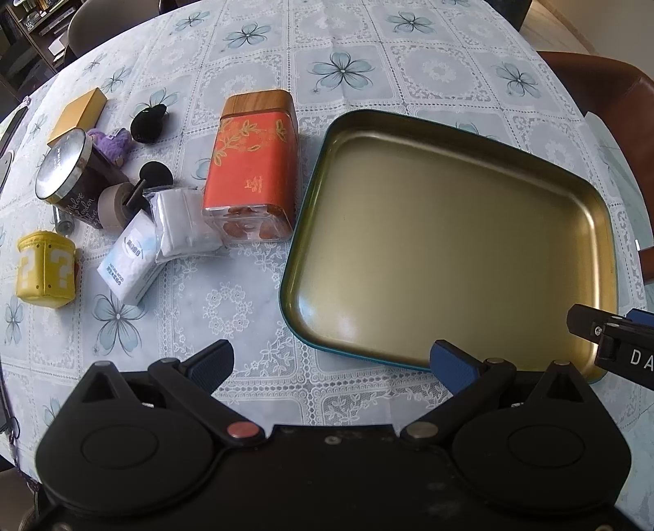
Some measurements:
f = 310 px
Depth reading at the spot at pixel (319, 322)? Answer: From where the picture was taken, the spot at pixel (319, 322) is about 23.3 cm away.
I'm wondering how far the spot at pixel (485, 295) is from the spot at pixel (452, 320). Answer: The spot at pixel (452, 320) and the spot at pixel (485, 295) are 3.8 cm apart.
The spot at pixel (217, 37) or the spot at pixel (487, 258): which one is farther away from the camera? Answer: Seen from the camera, of the spot at pixel (217, 37) and the spot at pixel (487, 258) the further one is the spot at pixel (217, 37).
